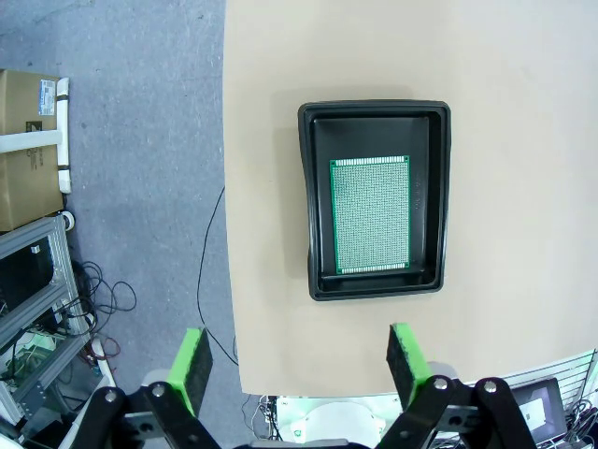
distance camera the surface at (365, 197)
[centimeters] A rough figure will do. Don't use digits.
Answer:
Thirty-three centimetres.
farther from camera: the surface at (112, 303) than the surface at (533, 200)?
Answer:
Yes.
Can you tell how far the surface at (320, 92) is from the camera? [centimeters] A rough figure will do. Don't use digits.
Answer:
Thirty centimetres.
How far are the surface at (365, 197) and the surface at (320, 92) from each other? [centimeters] A rough figure will do. Don't use digits.
Answer:
Eleven centimetres.
The surface at (173, 119): more than 50 centimetres from the lens or not?
Answer:
Yes.
Could you tell me how far apart the surface at (503, 392) and the surface at (173, 119) really are? [centimeters] A rough figure will do. Don't use digits.
Answer:
One hundred twenty-seven centimetres.
Quick one: depth of the surface at (503, 392)? [centimeters] A rough figure will do. Don't use digits.
Answer:
Eight centimetres.
